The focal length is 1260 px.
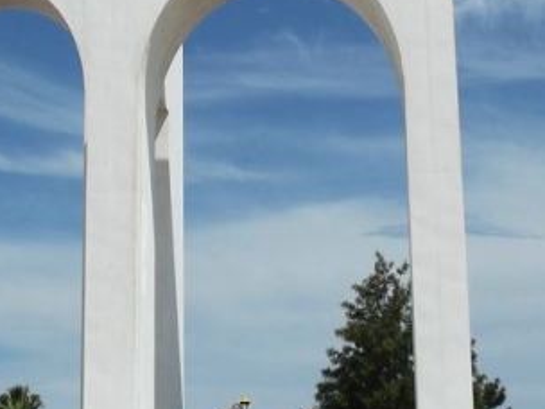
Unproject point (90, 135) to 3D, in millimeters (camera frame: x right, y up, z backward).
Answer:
(-3165, 1201, -21737)

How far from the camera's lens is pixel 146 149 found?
22157 millimetres

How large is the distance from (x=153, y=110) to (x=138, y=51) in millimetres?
1493

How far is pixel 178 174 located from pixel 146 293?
6265 millimetres

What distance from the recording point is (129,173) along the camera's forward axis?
21470 mm

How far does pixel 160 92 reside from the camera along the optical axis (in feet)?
79.0

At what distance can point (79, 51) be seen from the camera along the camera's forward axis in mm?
22206

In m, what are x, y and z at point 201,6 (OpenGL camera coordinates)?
(-1.34, 3.75, -23.73)

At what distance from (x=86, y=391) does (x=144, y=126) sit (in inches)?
186

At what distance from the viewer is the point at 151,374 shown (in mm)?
22210

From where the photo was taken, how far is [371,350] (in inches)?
1062

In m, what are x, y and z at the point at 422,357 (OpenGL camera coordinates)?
(2.33, -2.39, -20.09)

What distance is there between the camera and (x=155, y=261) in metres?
24.7

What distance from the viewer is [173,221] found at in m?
26.9

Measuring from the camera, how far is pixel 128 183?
70.4 feet
